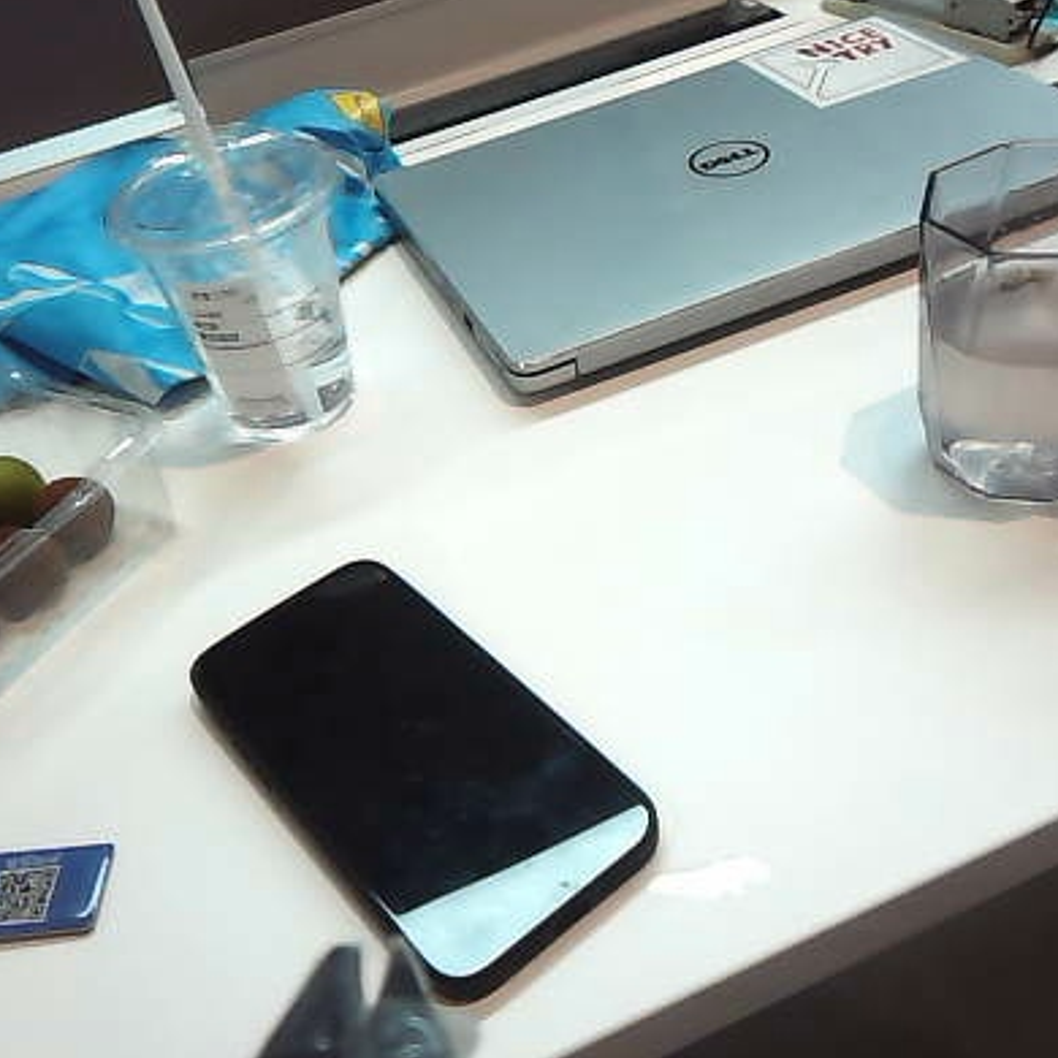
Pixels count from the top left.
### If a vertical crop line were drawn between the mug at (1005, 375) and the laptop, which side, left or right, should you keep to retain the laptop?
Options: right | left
left

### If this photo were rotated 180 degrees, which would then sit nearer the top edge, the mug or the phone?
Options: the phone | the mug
the phone

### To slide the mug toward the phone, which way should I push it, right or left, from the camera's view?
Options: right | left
left

